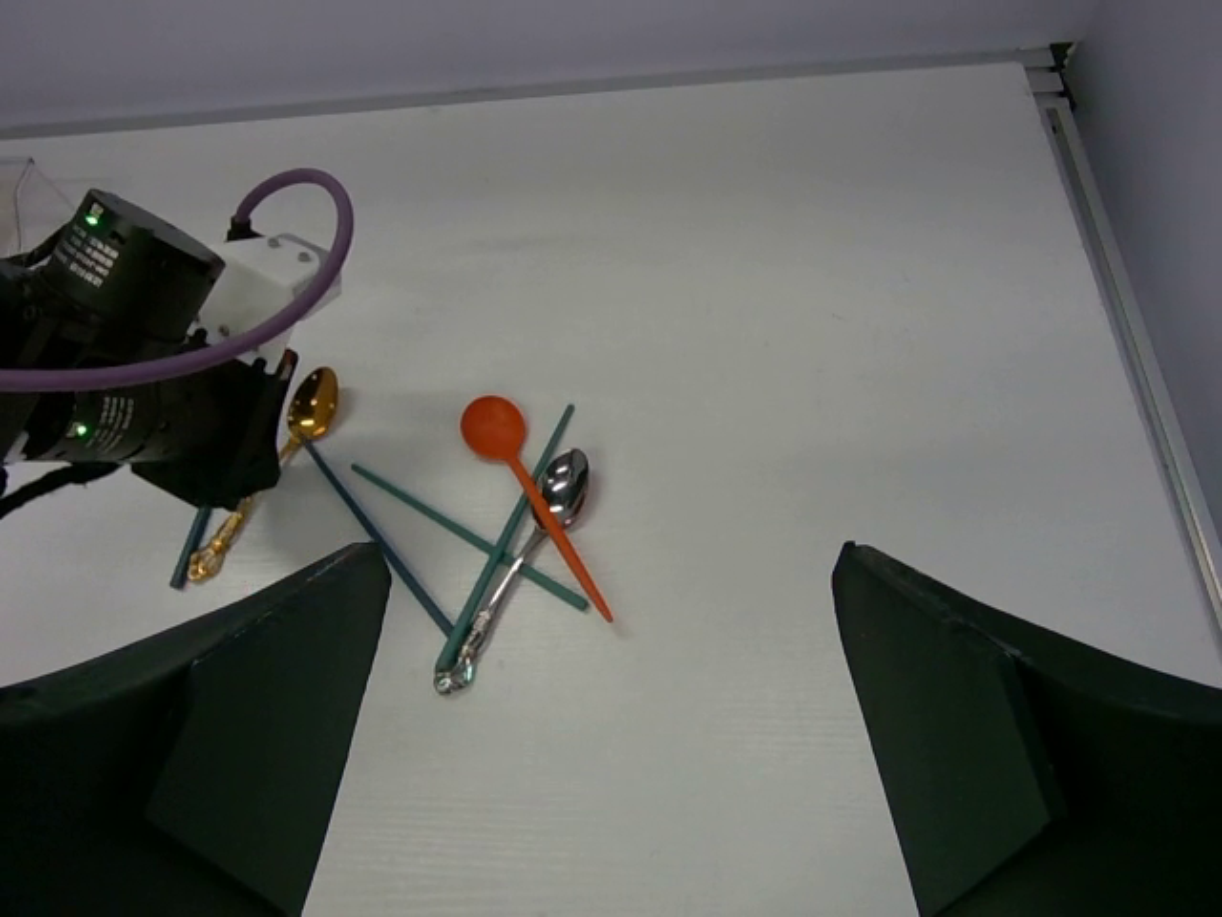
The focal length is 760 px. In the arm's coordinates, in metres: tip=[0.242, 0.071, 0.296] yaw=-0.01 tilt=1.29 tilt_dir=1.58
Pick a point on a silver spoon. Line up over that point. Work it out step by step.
Silver spoon: at (566, 476)
Where the gripper would land: (658, 716)
Gap right in the image ≈ -0.050 m
Gap up in the image ≈ 0.137 m
Image right, in the arm's axes = (cos(yaw), sin(yaw)) = (cos(-0.01), sin(-0.01)) = (1.000, -0.010)
Image up, in the arm's axes = (-sin(yaw), cos(yaw)) = (0.010, 1.000)
Move = gap right × image right + gap up × image up = -0.050 × (1.000, -0.010) + 0.137 × (0.010, 1.000) = (-0.049, 0.138) m
Target = tip + move = (0.242, 0.071) + (-0.049, 0.138) = (0.193, 0.209) m
Length of the move = √((-0.049)² + 0.138²) = 0.146 m
Lined up before the move (within 0.02 m)? 0.146 ≥ 0.02, so no
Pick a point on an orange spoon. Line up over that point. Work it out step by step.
Orange spoon: at (493, 425)
Where the gripper would land: (658, 716)
Gap right in the image ≈ -0.101 m
Gap up in the image ≈ 0.180 m
Image right, in the arm's axes = (cos(yaw), sin(yaw)) = (cos(-0.01), sin(-0.01)) = (1.000, -0.010)
Image up, in the arm's axes = (-sin(yaw), cos(yaw)) = (0.010, 1.000)
Move = gap right × image right + gap up × image up = -0.101 × (1.000, -0.010) + 0.180 × (0.010, 1.000) = (-0.099, 0.181) m
Target = tip + move = (0.242, 0.071) + (-0.099, 0.181) = (0.143, 0.252) m
Length of the move = √((-0.099)² + 0.181²) = 0.206 m
Lined up before the move (within 0.02 m)? 0.206 ≥ 0.02, so no
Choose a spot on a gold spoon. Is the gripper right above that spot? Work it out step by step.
Gold spoon: at (316, 400)
Where the gripper would land: (658, 716)
Gap right in the image ≈ -0.225 m
Gap up in the image ≈ 0.205 m
Image right, in the arm's axes = (cos(yaw), sin(yaw)) = (cos(-0.01), sin(-0.01)) = (1.000, -0.010)
Image up, in the arm's axes = (-sin(yaw), cos(yaw)) = (0.010, 1.000)
Move = gap right × image right + gap up × image up = -0.225 × (1.000, -0.010) + 0.205 × (0.010, 1.000) = (-0.223, 0.207) m
Target = tip + move = (0.242, 0.071) + (-0.223, 0.207) = (0.019, 0.278) m
Length of the move = √((-0.223)² + 0.207²) = 0.304 m
Lined up (within 0.02 m)? 0.304 ≥ 0.02, so no
